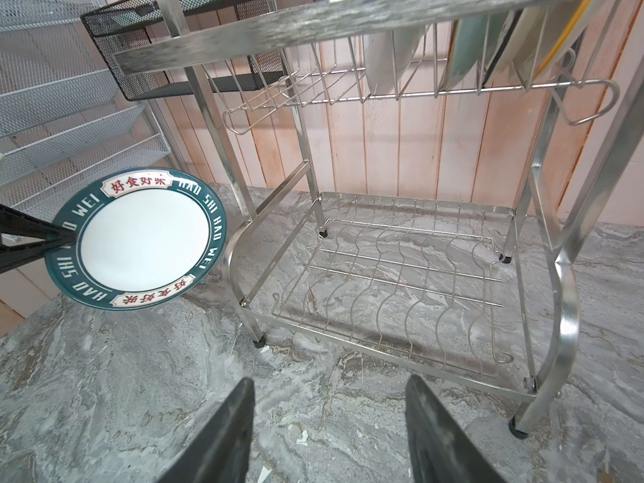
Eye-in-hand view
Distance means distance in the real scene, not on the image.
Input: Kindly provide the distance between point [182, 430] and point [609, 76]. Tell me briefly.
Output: The estimated distance from point [609, 76] to point [182, 430] is 69.4 centimeters.
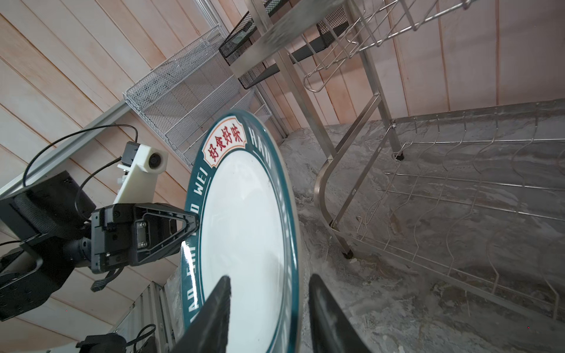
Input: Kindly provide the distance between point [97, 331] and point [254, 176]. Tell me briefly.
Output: The estimated distance from point [254, 176] to point [97, 331] is 82.4 centimeters.
